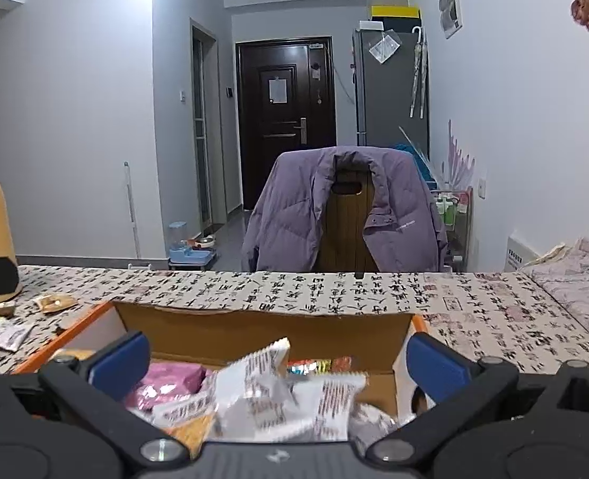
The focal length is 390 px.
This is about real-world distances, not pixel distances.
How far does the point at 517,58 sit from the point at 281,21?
12.250 feet

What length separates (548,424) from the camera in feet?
0.180

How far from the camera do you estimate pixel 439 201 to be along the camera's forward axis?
190.4 centimetres

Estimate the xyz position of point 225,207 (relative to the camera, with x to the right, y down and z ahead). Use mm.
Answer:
(-765, -357, 4312)

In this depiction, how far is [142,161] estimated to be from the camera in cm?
266.2

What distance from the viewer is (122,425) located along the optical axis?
0.060 m

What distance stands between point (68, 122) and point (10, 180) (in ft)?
2.740

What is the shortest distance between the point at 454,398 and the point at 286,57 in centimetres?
484.9

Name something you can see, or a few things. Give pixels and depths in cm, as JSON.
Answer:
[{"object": "crinkled white wrapper", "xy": [278, 394], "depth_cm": 21.0}, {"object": "pink packet", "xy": [172, 379], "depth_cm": 28.2}]

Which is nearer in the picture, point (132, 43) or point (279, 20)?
point (132, 43)

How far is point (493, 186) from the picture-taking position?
159.3 centimetres

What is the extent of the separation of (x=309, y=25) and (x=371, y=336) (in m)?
4.675

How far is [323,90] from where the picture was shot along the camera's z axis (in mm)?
4466

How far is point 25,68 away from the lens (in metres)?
2.517

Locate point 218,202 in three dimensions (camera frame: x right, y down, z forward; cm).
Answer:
(-80.3, -38.6, 410.7)

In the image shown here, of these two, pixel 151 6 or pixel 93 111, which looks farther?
pixel 93 111

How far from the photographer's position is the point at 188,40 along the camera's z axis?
3.116 metres

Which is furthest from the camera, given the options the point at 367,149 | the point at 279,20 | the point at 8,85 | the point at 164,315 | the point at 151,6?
the point at 279,20
